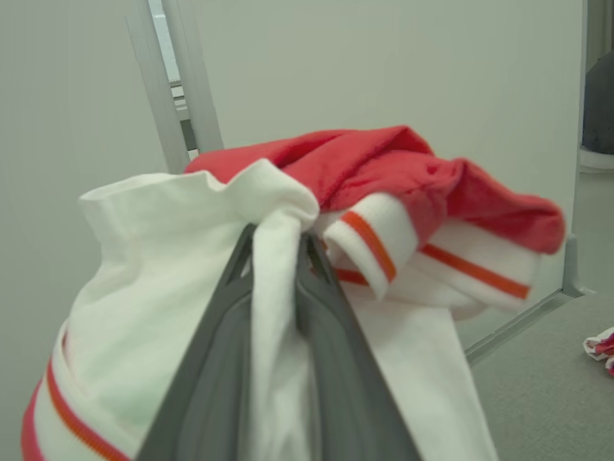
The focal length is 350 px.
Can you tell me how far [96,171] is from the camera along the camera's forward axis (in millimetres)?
411

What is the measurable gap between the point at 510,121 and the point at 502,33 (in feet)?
0.62

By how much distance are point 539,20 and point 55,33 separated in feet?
3.09

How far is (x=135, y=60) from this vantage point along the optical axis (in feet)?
1.34

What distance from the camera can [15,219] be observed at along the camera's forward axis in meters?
0.38

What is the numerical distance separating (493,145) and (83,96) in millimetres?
796

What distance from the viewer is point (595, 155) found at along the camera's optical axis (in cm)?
211.7

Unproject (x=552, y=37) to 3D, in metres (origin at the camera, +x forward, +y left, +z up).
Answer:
(0.816, -0.563, 0.444)

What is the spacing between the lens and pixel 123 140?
0.42 m

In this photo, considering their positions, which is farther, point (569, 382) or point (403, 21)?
point (403, 21)

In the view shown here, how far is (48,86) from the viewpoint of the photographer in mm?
365

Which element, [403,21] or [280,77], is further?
[403,21]

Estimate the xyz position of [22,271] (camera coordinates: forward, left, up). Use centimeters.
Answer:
(39.2, 35.4, -5.3)

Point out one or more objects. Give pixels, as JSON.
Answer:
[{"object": "garment", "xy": [381, 162]}]

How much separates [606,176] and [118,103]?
107.50 inches

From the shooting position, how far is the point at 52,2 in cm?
34.8

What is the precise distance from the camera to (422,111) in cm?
67.2
